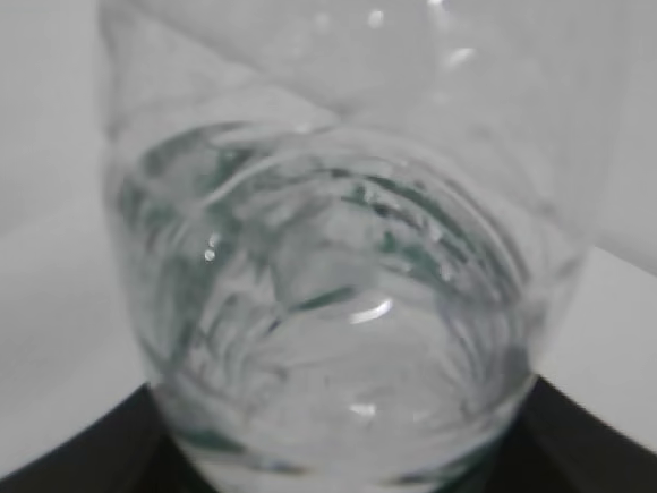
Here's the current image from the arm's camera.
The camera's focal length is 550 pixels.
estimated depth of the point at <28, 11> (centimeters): 61.2
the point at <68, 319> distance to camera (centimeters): 31.5
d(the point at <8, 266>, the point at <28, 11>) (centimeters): 40.9
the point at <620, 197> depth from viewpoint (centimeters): 41.0
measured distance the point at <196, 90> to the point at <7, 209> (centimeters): 14.6
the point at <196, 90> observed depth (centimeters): 39.3
